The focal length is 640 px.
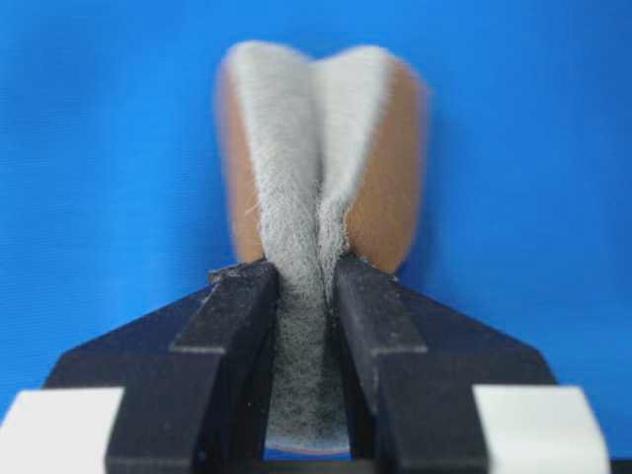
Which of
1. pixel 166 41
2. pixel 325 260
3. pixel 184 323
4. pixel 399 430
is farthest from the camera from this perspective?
pixel 166 41

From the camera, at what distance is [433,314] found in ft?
0.322

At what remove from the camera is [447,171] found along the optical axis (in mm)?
176

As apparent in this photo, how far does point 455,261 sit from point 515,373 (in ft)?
0.318

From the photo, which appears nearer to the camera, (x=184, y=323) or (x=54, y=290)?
(x=184, y=323)

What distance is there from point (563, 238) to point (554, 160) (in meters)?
0.022

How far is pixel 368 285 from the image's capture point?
11.4 centimetres

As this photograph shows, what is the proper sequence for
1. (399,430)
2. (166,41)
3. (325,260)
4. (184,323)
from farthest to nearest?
(166,41)
(325,260)
(184,323)
(399,430)

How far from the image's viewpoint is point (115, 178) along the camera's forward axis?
0.576ft

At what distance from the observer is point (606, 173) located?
176mm

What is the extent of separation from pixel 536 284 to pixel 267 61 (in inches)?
3.59

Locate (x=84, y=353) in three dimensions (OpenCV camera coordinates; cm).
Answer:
(-2.8, 1.3, 8.0)

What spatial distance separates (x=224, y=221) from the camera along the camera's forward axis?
0.567ft

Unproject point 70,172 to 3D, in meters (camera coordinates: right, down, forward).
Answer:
(-0.066, -0.020, 0.176)

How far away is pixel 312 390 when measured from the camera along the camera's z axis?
154 millimetres

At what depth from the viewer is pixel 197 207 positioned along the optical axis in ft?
0.569

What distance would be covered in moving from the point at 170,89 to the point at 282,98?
3.9cm

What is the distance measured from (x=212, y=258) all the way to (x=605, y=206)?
0.351 feet

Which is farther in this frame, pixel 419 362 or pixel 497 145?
pixel 497 145

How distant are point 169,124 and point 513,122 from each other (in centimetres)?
9.6

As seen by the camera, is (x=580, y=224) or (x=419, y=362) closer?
(x=419, y=362)

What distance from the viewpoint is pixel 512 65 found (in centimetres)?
18.3

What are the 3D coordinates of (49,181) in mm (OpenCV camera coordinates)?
(-72, -18, 175)
